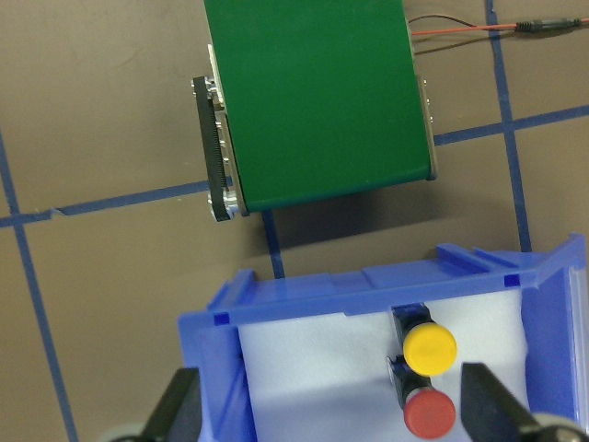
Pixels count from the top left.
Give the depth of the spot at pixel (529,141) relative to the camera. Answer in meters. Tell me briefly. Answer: That's 0.401 metres.
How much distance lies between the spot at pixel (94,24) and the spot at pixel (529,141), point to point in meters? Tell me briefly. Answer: Estimated: 0.420 metres.
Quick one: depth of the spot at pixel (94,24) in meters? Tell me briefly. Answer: The depth is 0.395 metres.
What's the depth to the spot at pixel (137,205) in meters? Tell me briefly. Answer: Looks like 0.408 metres.
